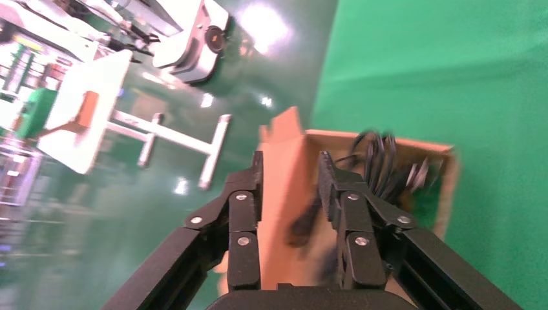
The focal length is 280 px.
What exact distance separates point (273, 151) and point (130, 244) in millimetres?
2003

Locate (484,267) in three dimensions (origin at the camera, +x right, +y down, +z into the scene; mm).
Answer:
(202, 105, 269)

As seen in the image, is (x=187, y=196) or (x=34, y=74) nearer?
(x=187, y=196)

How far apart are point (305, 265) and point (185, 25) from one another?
6.188 ft

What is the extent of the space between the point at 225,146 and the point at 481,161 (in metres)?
1.562

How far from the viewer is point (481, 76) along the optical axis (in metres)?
0.311

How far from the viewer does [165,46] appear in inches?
75.80

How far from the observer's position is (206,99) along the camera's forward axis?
80.00 inches

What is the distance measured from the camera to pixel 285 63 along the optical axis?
1632mm

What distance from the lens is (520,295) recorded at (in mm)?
249

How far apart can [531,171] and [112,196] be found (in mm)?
2749

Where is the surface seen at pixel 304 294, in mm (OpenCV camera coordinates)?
(8, 36, 73)

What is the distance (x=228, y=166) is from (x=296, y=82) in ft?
2.075

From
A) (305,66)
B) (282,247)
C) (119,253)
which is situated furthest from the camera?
(119,253)

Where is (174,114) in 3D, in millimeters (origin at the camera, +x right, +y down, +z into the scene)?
(-798, -350, 2243)

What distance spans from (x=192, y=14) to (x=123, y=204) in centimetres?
156.7

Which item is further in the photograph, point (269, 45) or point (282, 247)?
point (269, 45)

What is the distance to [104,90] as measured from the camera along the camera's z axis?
43.61 inches

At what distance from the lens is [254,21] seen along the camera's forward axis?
1.912 meters

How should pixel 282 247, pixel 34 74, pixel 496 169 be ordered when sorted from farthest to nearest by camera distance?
1. pixel 34 74
2. pixel 282 247
3. pixel 496 169

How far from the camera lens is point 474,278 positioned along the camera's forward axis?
0.267 feet

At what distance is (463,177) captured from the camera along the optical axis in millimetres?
298

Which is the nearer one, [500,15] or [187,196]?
[500,15]
